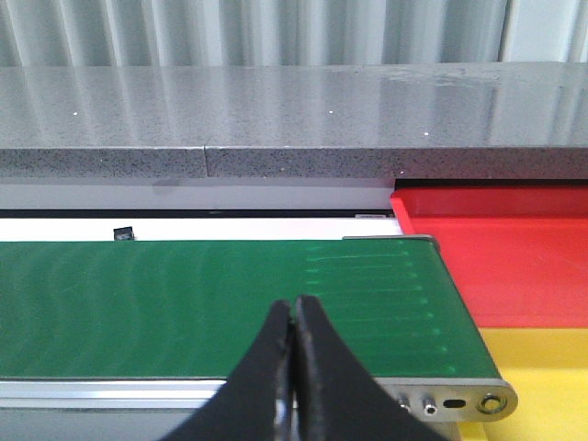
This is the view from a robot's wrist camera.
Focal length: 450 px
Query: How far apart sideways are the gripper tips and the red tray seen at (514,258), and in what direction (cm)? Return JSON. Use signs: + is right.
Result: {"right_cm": 22.2}
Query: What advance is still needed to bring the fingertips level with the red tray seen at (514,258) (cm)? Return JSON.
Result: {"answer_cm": 32.1}
